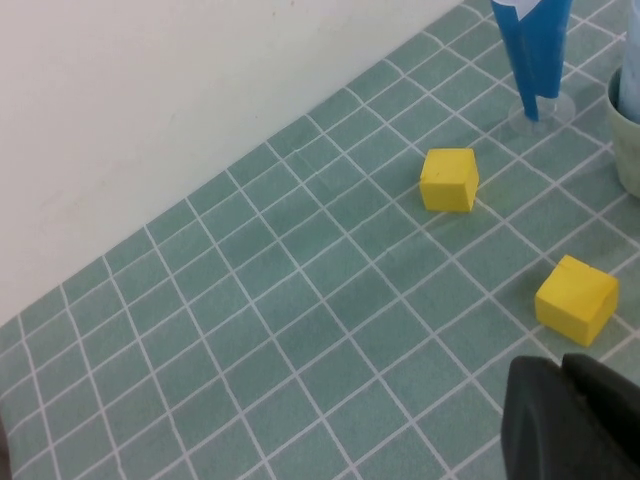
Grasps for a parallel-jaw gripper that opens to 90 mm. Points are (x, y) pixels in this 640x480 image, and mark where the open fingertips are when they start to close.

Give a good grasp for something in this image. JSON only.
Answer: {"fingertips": [[417, 188], [490, 190]]}

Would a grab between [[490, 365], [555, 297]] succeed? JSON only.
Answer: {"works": false, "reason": "finger_hits_object"}

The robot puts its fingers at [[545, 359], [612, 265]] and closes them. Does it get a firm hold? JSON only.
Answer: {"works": true}

